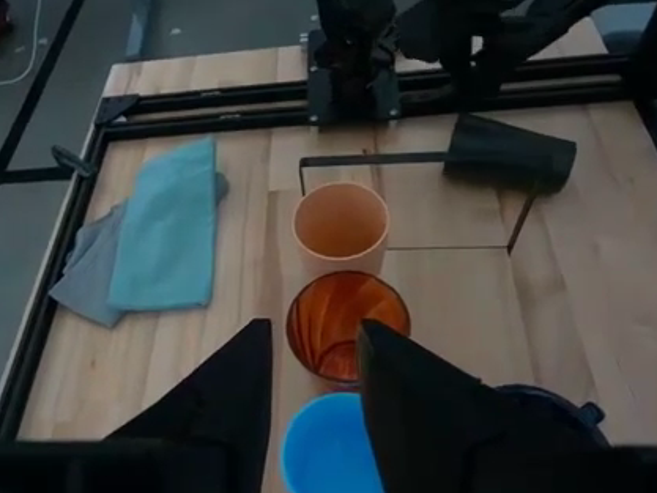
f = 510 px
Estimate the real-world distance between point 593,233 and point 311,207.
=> 350 millimetres
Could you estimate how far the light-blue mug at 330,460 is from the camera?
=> 420 millimetres
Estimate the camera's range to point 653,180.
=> 635 millimetres
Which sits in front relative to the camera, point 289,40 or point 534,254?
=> point 534,254
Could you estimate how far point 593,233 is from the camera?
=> 596 millimetres
